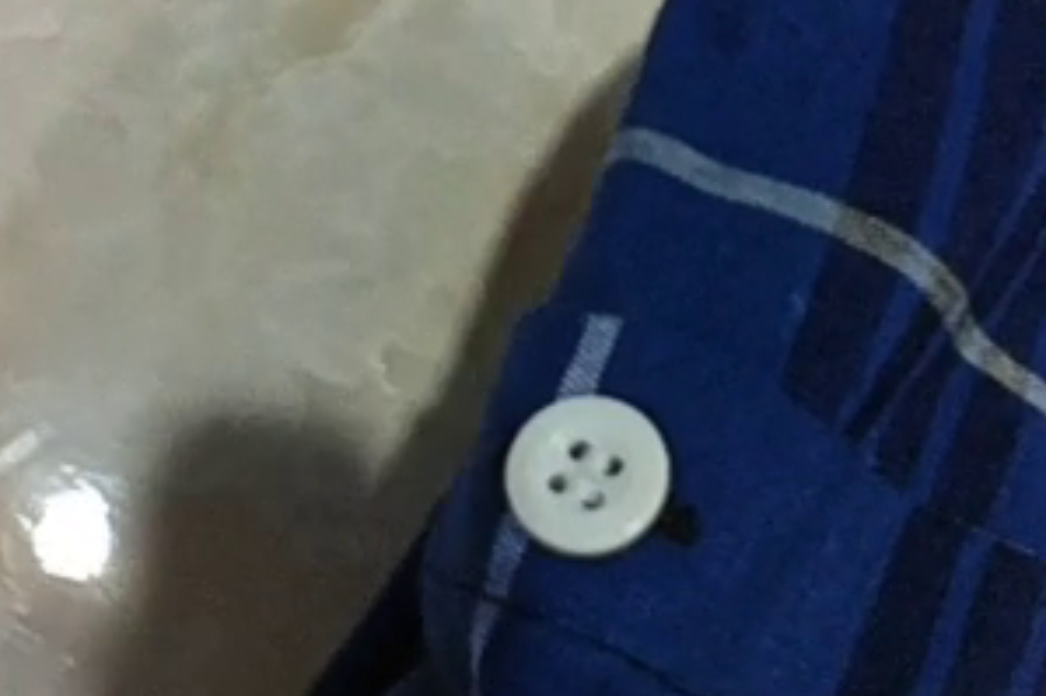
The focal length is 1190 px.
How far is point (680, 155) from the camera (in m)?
0.106
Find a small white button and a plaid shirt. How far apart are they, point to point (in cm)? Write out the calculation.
Small white button: pixel (585, 466), depth ≈ 8.9 cm
Plaid shirt: pixel (1019, 267), depth ≈ 11.6 cm
Difference in the image plane ≈ 4.8 cm
Depth difference = 11.6 − 8.9 = 2.7 cm
Distance = √(difference in the image plane² + depth difference²) = √(4.8² + 2.7²) = 5.5 cm
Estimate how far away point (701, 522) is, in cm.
9.1
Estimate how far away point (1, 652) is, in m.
0.162
